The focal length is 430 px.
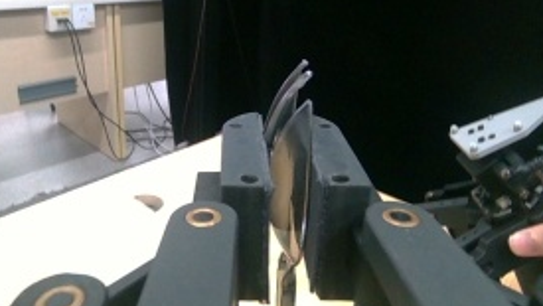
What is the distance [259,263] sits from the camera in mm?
85

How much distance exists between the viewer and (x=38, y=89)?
4.686 feet

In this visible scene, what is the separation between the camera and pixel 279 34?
59.58 inches

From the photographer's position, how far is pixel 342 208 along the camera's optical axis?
0.272 ft

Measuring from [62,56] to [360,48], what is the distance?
1021 millimetres

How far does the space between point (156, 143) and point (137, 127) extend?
6.41 inches

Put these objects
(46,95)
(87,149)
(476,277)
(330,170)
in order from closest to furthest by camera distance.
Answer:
1. (476,277)
2. (330,170)
3. (46,95)
4. (87,149)

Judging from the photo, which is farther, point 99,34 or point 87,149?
point 87,149

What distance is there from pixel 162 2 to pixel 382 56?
736 millimetres

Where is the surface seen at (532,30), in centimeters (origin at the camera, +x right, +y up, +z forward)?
(57.7, 27.4, 98.7)

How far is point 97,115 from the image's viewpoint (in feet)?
5.732

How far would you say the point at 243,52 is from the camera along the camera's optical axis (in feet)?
5.219

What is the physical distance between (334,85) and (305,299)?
3.476 feet

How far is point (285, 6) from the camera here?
146.1 cm

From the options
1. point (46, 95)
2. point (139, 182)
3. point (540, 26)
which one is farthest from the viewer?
point (46, 95)

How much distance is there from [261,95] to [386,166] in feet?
1.881

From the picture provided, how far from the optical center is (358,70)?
1324 millimetres

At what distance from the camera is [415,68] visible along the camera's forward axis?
1197 mm

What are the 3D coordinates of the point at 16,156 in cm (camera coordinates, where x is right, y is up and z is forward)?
(-108.7, -1.8, 173.8)

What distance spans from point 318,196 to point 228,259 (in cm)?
2.8

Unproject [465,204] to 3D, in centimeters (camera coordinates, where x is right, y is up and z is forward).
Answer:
(15.6, -4.1, 36.6)

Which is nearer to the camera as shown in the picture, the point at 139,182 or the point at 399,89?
the point at 139,182

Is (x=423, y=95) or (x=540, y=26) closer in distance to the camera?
(x=540, y=26)
